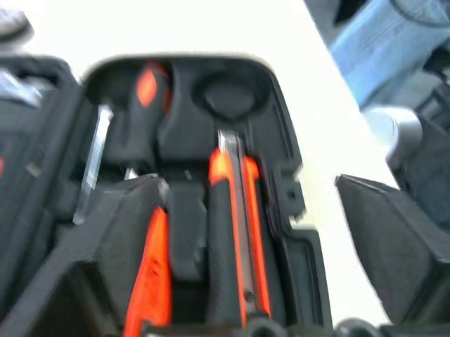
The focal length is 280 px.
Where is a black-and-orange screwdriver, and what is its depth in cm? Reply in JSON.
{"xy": [240, 298], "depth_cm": 11.2}
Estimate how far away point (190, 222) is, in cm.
14.1
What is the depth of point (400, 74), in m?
0.716
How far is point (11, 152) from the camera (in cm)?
16.2
